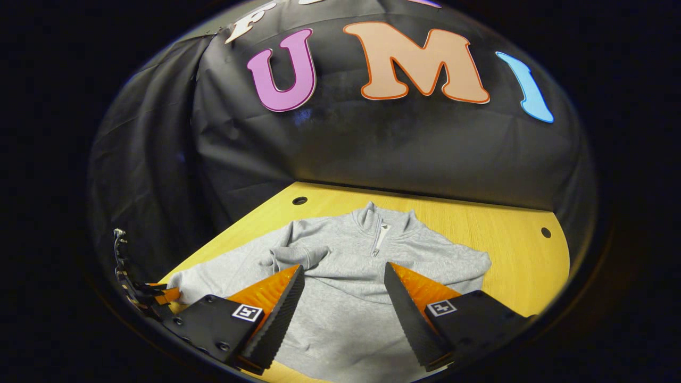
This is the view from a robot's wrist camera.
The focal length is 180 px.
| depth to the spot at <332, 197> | 59.3 centimeters |
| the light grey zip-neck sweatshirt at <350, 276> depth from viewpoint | 27.5 centimeters |
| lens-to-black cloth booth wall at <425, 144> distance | 41.2 centimeters |
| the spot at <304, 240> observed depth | 40.7 centimeters |
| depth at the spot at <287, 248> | 30.2 centimeters |
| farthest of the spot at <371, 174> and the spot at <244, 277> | the spot at <371, 174> |
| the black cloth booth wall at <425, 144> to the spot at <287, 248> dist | 44.8 centimeters |
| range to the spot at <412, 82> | 32.2 centimeters |
